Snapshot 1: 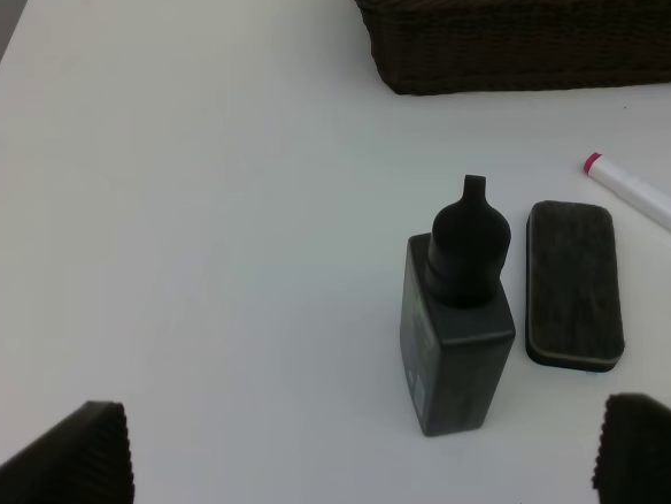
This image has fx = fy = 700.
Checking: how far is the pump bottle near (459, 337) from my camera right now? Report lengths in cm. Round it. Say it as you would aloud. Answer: Thirty centimetres
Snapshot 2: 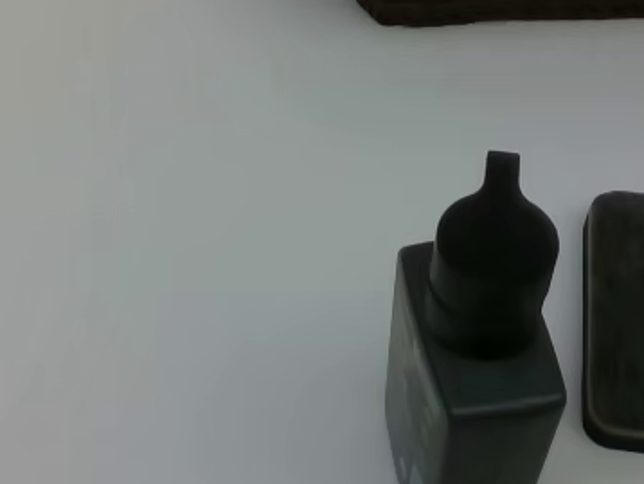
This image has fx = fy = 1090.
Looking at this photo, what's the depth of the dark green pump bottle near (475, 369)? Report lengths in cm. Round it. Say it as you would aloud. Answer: Thirty centimetres
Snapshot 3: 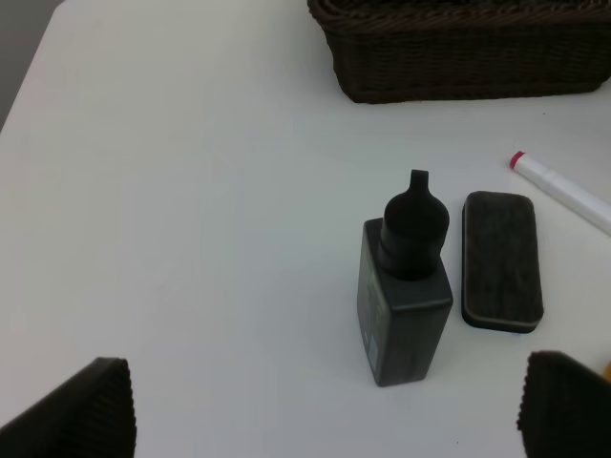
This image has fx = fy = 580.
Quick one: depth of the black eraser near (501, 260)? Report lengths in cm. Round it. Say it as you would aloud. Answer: Forty-one centimetres
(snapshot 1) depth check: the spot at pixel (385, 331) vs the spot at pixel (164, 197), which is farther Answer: The spot at pixel (164, 197)
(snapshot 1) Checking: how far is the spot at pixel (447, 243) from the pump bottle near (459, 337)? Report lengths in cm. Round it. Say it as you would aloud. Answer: Four centimetres
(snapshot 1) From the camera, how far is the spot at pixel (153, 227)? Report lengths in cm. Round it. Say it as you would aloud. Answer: Forty-seven centimetres
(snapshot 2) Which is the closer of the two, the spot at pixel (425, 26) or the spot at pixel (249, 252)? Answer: The spot at pixel (249, 252)
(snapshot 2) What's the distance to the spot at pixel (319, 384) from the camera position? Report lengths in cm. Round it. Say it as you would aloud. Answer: Forty-two centimetres
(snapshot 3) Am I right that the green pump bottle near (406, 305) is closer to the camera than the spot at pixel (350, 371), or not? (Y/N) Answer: Y
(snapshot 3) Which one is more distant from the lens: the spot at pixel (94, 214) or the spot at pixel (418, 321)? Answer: The spot at pixel (94, 214)
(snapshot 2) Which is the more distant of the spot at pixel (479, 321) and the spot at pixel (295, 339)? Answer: The spot at pixel (295, 339)
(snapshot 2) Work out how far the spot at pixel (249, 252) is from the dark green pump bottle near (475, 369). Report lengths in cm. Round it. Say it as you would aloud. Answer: Seventeen centimetres
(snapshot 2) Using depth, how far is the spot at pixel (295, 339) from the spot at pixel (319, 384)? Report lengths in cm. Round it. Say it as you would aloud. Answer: Two centimetres
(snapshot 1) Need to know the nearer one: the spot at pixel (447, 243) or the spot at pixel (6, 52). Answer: The spot at pixel (447, 243)
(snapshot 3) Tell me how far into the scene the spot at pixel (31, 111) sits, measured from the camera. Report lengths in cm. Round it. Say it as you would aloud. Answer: Fifty-four centimetres
